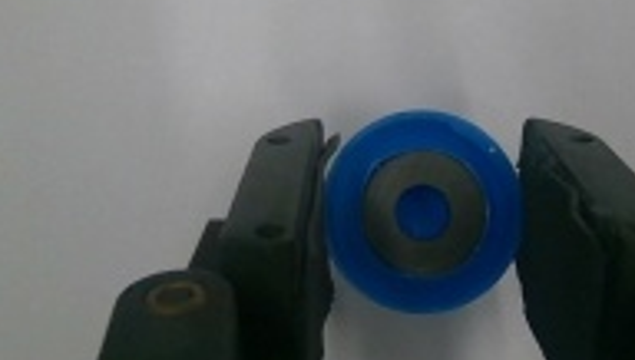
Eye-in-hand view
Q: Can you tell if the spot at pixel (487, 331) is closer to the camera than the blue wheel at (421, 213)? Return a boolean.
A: false
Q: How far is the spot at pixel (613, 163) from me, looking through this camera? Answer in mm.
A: 81 mm
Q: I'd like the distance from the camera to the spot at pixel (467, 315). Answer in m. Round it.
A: 0.12 m
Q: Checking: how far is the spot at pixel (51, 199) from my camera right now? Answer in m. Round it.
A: 0.13 m
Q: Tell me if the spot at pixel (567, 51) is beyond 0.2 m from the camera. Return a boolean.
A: false
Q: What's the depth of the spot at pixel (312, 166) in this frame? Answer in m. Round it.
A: 0.09 m
